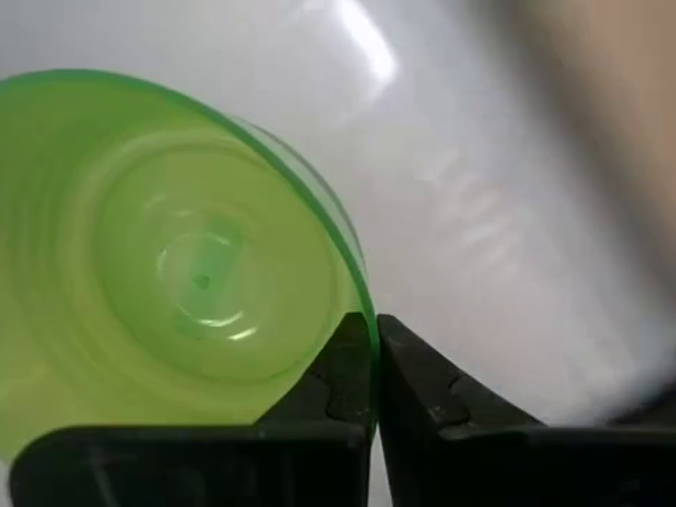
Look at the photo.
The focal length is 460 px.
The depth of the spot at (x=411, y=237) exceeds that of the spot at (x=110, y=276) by 8.0 cm.
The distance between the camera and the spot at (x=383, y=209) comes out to 23.5 cm.
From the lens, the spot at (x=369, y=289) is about 24.1 cm away.
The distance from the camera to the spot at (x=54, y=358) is 14.8 cm.
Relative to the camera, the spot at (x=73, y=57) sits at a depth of 22.0 cm.
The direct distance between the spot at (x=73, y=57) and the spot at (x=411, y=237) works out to 19.1 cm.
